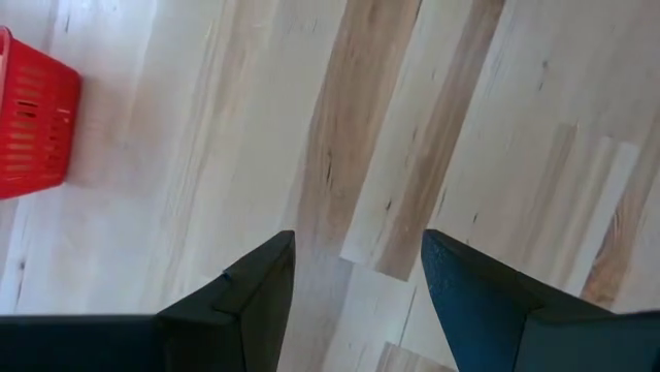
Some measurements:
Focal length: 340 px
[INFO] the red bin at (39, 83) along-axis distance ahead of gripper: 13.5cm
[INFO] L/R offset from the gripper to the red bin: Left by 20.7cm
[INFO] vertical error from the gripper's centerline to the red bin, wrist view: Up by 4.6cm
